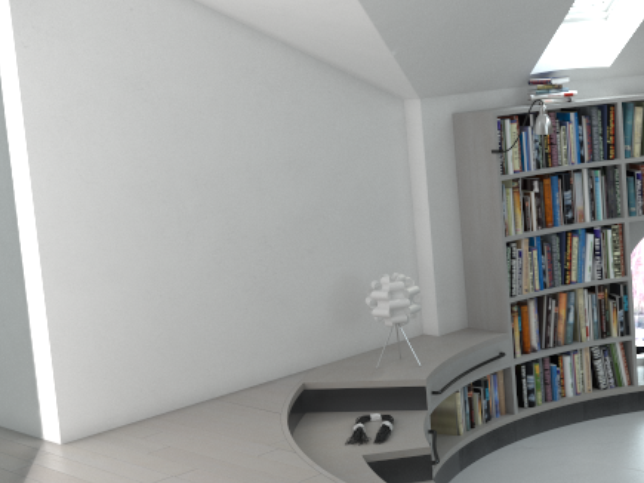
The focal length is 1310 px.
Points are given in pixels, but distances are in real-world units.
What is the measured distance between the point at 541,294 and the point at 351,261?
4.22 ft

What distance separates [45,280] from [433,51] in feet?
8.27

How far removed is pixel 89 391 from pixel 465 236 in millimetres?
2721

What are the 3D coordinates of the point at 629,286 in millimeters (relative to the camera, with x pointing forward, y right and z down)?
(8443, 1992, 292)

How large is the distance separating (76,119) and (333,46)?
5.08 feet

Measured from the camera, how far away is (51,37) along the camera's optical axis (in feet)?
21.0

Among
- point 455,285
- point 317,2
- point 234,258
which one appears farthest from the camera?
point 455,285

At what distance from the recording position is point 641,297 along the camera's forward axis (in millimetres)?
24731

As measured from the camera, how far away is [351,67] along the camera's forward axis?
7.58 m

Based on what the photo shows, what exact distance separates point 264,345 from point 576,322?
7.34 ft

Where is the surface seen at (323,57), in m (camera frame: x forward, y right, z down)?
(7.50, 0.01, -1.06)

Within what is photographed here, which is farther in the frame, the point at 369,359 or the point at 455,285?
the point at 455,285

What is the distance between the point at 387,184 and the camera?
7.97m

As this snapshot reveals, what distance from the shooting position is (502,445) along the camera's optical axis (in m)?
8.08

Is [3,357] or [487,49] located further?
[487,49]

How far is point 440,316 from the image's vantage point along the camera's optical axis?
26.8 feet

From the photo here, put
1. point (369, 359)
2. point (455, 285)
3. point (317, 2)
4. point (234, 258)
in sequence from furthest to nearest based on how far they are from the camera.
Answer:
point (455, 285), point (369, 359), point (234, 258), point (317, 2)

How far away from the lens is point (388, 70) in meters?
7.47

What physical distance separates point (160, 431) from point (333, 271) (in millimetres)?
1614

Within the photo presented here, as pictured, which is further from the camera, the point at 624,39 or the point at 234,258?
the point at 624,39

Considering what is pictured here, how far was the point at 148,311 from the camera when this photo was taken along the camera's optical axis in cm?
686

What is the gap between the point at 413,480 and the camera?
6.54m

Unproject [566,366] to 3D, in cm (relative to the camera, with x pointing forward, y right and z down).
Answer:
(840, 157, 80)
